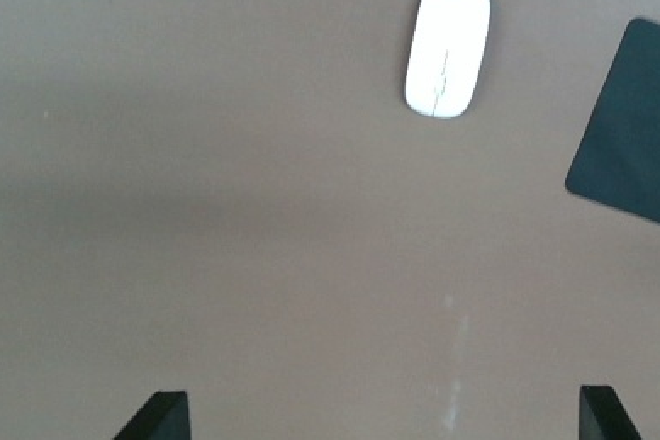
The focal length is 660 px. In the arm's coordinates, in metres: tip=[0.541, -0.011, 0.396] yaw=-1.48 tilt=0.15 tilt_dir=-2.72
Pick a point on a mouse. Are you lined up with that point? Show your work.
Mouse: at (455, 7)
Where the gripper would land: (393, 117)
Error right in the picture ≈ 0.053 m
Error up in the picture ≈ 0.090 m
Picture right, in the arm's axes = (cos(yaw), sin(yaw)) = (cos(-1.48), sin(-1.48)) = (0.091, -0.996)
Picture up, in the arm's axes = (-sin(yaw), cos(yaw)) = (0.996, 0.091)
Move = error right × picture right + error up × picture up = 0.053 × (0.091, -0.996) + 0.090 × (0.996, 0.091) = (0.094, -0.045) m
Goal = tip + move = (0.541, -0.011) + (0.094, -0.045) = (0.635, -0.056) m
Distance to move = √(0.094² + (-0.045)²) = 0.104 m
Lined up (within 0.02 m)? 0.104 ≥ 0.02, so no
